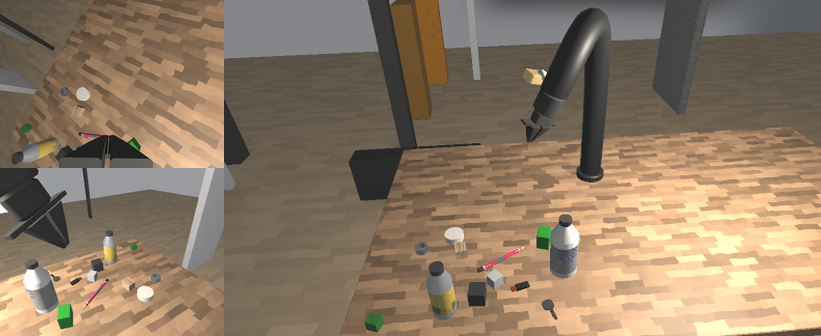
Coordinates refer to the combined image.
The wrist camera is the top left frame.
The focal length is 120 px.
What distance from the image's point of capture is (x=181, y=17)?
39.2cm

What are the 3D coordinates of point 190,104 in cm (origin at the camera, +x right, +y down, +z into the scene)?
(22.5, 5.9, 33.9)

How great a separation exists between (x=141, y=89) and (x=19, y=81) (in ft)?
5.251

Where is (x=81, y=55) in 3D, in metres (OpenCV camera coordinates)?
(-0.127, -0.121, 0.496)

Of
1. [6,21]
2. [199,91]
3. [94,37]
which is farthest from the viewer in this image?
[6,21]

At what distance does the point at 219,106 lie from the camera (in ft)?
1.041

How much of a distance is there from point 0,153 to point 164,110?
2064 millimetres

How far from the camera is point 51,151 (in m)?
0.422

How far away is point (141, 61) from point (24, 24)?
218.2cm

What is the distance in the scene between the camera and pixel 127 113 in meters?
0.392

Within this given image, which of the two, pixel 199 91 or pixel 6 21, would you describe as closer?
pixel 199 91

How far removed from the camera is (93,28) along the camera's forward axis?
1.647ft

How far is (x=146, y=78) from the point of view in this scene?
393 millimetres

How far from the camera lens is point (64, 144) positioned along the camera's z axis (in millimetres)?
445

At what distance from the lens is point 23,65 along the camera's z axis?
1641 mm

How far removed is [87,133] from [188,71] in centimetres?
38.5

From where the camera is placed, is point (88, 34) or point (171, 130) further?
point (88, 34)
